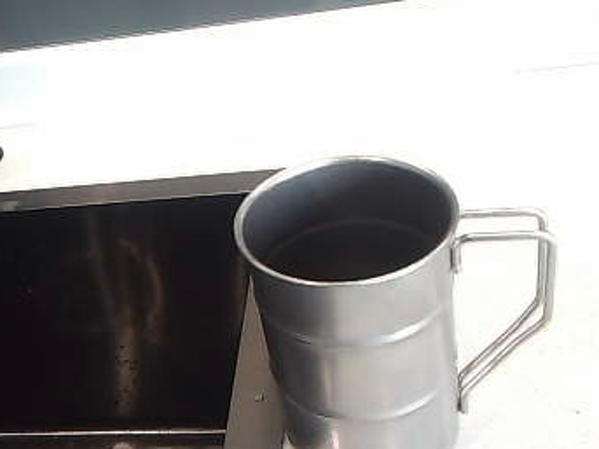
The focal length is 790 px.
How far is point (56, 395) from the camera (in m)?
0.586
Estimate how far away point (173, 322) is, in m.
0.534
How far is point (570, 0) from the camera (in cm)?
52.0
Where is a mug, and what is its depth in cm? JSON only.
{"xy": [351, 243], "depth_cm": 31.1}
